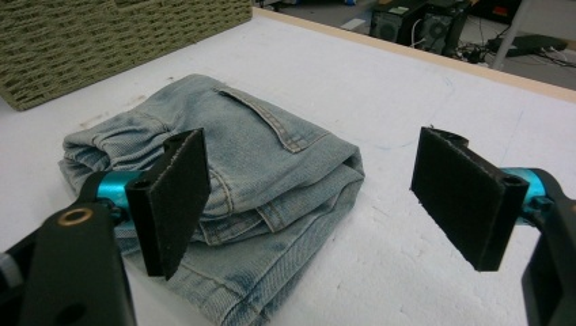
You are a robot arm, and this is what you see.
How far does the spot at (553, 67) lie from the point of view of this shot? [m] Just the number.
1.72
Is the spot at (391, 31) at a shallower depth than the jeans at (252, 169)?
no
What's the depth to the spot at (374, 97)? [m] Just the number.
0.34
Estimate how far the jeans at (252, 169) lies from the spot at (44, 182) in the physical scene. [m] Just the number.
0.20
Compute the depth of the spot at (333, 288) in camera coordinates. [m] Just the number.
0.18
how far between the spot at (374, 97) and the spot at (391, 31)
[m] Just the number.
1.32
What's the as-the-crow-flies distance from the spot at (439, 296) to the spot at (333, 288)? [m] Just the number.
0.06
